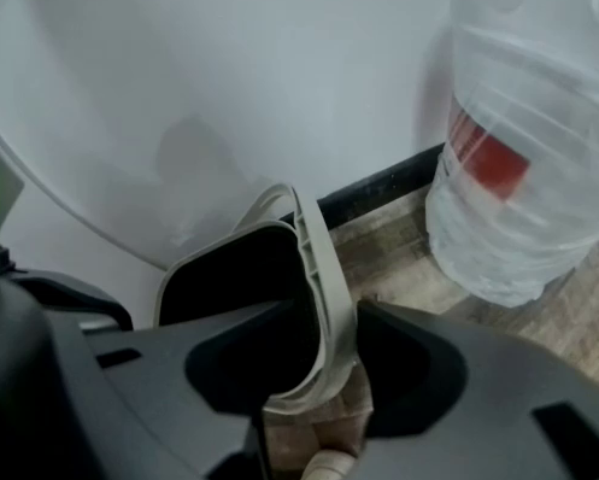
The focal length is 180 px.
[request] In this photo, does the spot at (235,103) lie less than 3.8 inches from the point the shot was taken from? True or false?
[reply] false
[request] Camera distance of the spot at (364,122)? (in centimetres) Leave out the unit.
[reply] 21.9
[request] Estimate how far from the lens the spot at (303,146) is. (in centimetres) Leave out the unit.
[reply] 23.9
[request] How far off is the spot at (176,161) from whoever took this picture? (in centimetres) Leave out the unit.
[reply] 21.4
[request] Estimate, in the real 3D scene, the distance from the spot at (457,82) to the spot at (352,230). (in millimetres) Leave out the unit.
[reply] 319
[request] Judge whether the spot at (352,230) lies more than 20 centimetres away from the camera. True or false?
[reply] true
